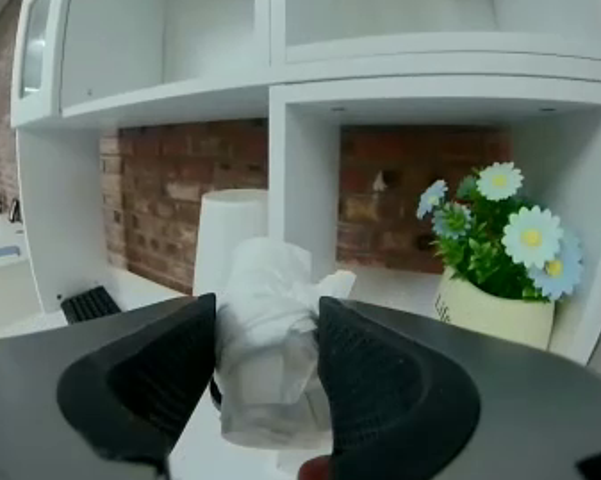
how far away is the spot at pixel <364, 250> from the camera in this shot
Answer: Approximately 53.8 cm
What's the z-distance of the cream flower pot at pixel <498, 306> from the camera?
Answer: Approximately 20.1 cm
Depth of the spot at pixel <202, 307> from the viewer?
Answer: Approximately 9.9 cm
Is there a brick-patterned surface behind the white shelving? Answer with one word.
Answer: Yes
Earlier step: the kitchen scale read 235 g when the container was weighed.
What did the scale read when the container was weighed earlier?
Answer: It read 235 g.
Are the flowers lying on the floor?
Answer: No, they're in a pot.
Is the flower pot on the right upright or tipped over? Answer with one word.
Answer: Upright
